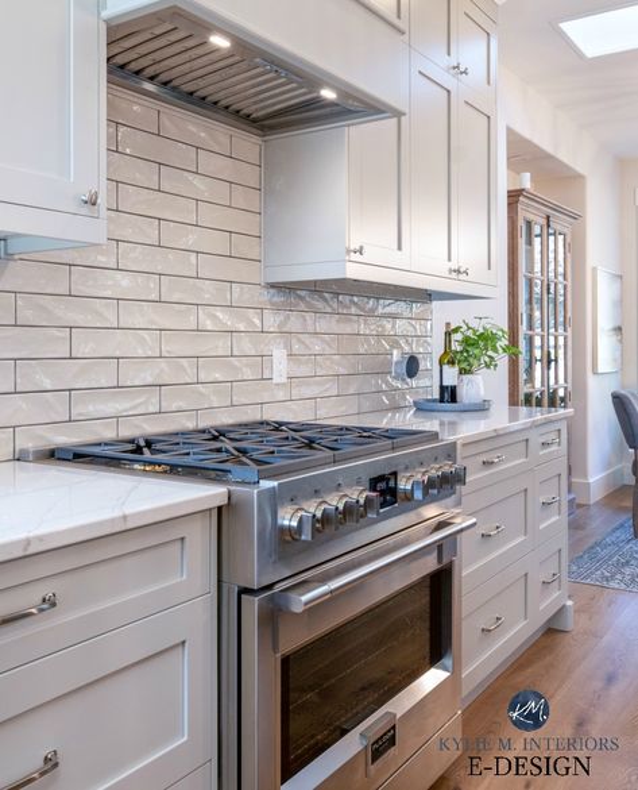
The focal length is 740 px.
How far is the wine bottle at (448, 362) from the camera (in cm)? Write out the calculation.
Opposite edges: (448, 322), (448, 403)
Real size ≈ 34.1 cm
Apparent size = 403 - 322 = 81 px
Depth = focal length * real size / apparent size = 740 * 34.1 / 81 = 311.5 cm
